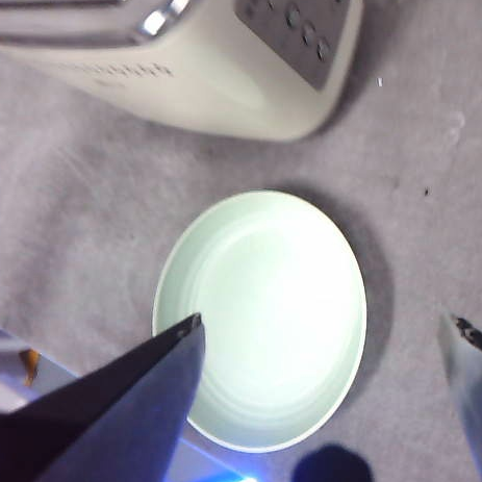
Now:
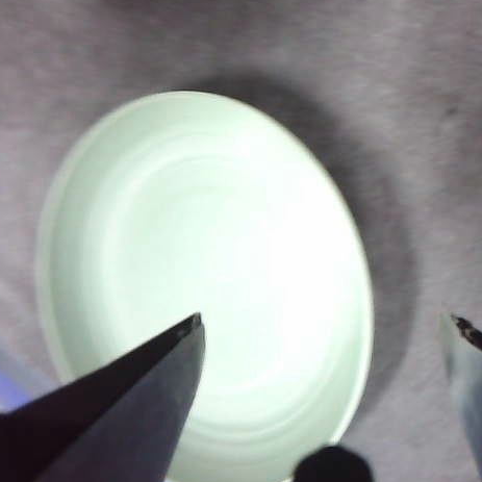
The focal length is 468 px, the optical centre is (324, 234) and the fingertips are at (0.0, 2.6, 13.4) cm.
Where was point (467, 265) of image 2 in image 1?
[418, 266]
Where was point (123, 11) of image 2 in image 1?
[208, 162]
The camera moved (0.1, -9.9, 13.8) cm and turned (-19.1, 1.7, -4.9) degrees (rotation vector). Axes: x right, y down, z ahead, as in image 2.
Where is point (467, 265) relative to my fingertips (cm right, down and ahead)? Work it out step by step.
Same point in image 1: (418, 266)
Lens distortion: small
With the camera's turn undone = (418, 266) rotated by (19.1, -1.7, 4.9) degrees = (410, 115)
Parallax in y = 115 - 265 = -150 px
Pixels from centre = 115 - 234 = -119 px
Depth = (focal length * move down - pixels from centre * move ahead) / parallax = (468 * (-9.9) - (-119) * 13.8) / (-150) = (-4633.2 - (-1642.2)) / (-150) = -2991 / (-150) = 19.9 cm
Right of the camera = (x - centre x) * depth / focal length = (467 - 324) * 19.9 / 468 = 6.1 cm
Down from the camera = (y - centre y) * depth / focal length = (265 - 234) * 19.9 / 468 = 1.3 cm
Offset = (right, down, depth) - fingertips = (6.1, 1.3, 19.9) - (0.0, 2.6, 13.4) = (6.1, -1.3, 6.5) cm
Is that point where the fingertips would close? no
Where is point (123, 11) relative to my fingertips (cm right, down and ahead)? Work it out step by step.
Same point in image 1: (208, 162)
Lens distortion: small
With the camera's turn undone = (208, 162) rotated by (19.1, -1.7, 4.9) degrees = (193, -27)
Parallax in x = 193 - 123 = 70 px
Pixels from centre = 193 - 324 = -131 px
Depth = (focal length * move right - pixels from centre * move ahead) / parallax = (468 * 0.1 - (-131) * 13.8) / 70 = (46.8 - (-1807.8)) / 70 = 1854.6 / 70 = 26.5 cm
Right of the camera = (x - centre x) * depth / focal length = (123 - 324) * 26.5 / 468 = -11.4 cm
Down from the camera = (y - centre y) * depth / focal length = (11 - 234) * 26.5 / 468 = -12.6 cm
Offset = (right, down, depth) - fingertips = (-11.4, -12.6, 26.5) - (0.0, 2.6, 13.4) = (-11.4, -15.2, 13.1) cm
Is that point where the fingertips would close? no
